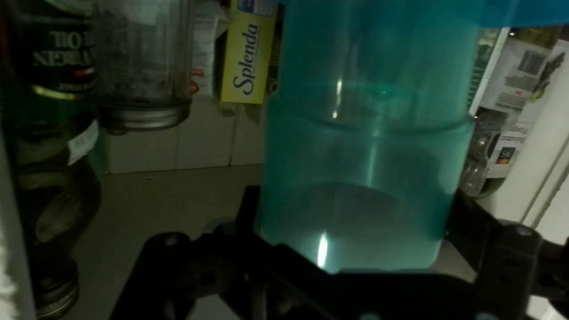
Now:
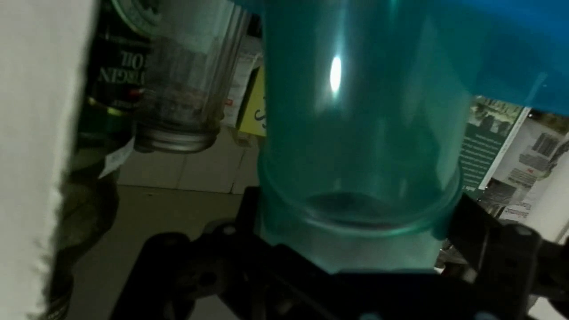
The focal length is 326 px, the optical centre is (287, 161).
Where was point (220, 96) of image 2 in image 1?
[182, 66]
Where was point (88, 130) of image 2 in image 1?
[43, 118]
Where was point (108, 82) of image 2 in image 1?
[47, 66]
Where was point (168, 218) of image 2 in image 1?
[170, 197]
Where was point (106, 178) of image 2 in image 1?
[80, 164]
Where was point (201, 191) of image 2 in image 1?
[200, 168]
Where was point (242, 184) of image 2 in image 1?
[240, 154]
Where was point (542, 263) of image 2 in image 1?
on the gripper
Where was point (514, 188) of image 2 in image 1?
[504, 114]
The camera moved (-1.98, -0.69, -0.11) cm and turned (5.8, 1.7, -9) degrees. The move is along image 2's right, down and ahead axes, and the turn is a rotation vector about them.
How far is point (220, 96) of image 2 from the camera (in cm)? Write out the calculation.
In image 1: (182, 66)
Lens distortion: small
Corrected for the turn = (182, 66) rotated by (-5.8, -1.7, 9) degrees = (188, 84)
Shift in x = 188 - 220 = -32 px
Pixels from centre = 188 - 287 = -99 px
Depth = (focal length × move right - pixels from centre × move ahead) / shift = (326 × (-1.98) - (-99) × (-0.11)) / (-32) = (-645.48 - 10.89) / (-32) = -656.37 / (-32) = 20.5 cm
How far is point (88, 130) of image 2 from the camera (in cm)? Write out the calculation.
In image 1: (43, 118)
Lens distortion: small
Corrected for the turn = (43, 118) rotated by (-5.8, -1.7, 9) degrees = (39, 112)
Shift in x = 39 - 88 = -49 px
Pixels from centre = 39 - 287 = -248 px
Depth = (focal length × move right - pixels from centre × move ahead) / shift = (326 × (-1.98) - (-248) × (-0.11)) / (-49) = (-645.48 - 27.28) / (-49) = -672.76 / (-49) = 13.7 cm
